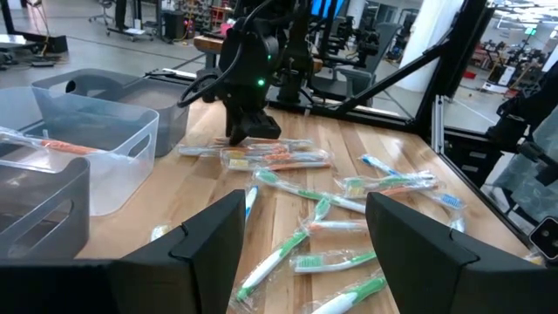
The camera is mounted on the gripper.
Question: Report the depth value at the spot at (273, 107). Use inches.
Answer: about 28.7 in

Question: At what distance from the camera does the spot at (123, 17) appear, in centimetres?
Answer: about 479.5 cm

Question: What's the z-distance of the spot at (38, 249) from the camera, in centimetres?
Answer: about 20.6 cm

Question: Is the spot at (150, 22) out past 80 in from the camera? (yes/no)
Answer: yes

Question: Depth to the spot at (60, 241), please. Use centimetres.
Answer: about 22.8 cm

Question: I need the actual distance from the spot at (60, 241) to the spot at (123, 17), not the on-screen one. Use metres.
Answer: about 5.792 m

